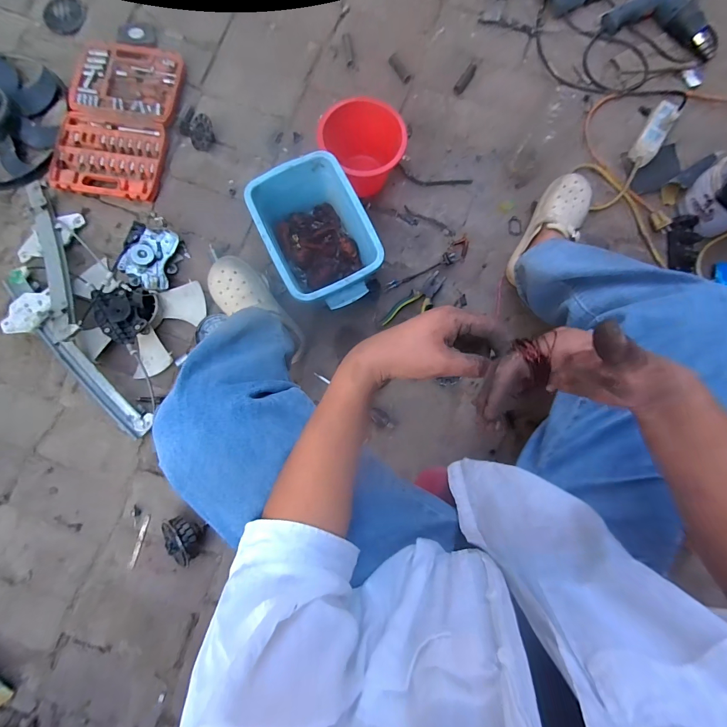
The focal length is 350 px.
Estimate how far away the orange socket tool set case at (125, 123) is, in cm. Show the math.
Opposite edges: (136, 45), (100, 196)
True span: about 37.4 cm
Span in pixels = sqrt((136 - 100)^2 + (196 - 45)^2) = 155 px
Depth = focal length * true span / span in pixels = 350 * 37.4 / 155 = 84.5 cm
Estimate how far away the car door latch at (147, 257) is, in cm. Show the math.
Opposite edges: (163, 227), (143, 288)
True span: about 14.2 cm
Span in pixels = sqrt((163 - 143)^2 + (288 - 227)^2) = 64 px
Depth = focal length * true span / span in pixels = 350 * 14.2 / 64 = 77.7 cm
